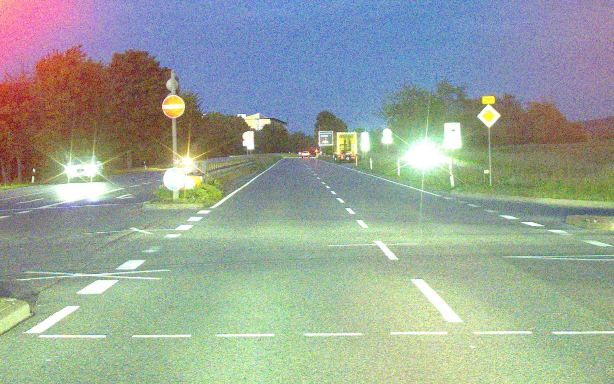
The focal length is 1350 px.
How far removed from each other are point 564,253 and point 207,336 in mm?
10431

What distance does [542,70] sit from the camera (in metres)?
46.6

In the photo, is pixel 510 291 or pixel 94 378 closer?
pixel 94 378

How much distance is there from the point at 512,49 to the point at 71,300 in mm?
34739

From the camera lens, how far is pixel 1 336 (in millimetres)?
10778

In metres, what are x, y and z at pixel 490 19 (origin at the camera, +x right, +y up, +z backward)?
(6.34, 5.92, -46.74)

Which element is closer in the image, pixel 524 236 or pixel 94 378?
pixel 94 378

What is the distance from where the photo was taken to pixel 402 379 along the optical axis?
9.05m

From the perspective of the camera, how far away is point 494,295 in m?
14.4

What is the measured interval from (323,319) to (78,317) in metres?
2.25

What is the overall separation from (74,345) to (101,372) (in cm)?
127

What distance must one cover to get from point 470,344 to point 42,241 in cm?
1413

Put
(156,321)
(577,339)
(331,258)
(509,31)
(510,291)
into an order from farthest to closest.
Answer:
(509,31), (331,258), (510,291), (156,321), (577,339)

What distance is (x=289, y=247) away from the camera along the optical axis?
2142 cm

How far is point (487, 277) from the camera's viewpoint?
16534 mm

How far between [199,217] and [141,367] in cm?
2116

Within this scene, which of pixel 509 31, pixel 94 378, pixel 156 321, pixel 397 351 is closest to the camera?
pixel 94 378

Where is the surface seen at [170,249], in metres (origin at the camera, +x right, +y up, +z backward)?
(-2.15, -0.89, -21.22)

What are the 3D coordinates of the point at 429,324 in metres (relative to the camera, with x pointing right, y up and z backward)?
(1.08, -1.17, -11.97)

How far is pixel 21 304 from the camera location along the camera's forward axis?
12.5 metres

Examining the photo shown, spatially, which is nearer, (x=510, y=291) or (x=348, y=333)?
(x=348, y=333)

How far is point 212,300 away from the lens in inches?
554

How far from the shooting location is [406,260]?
19007mm
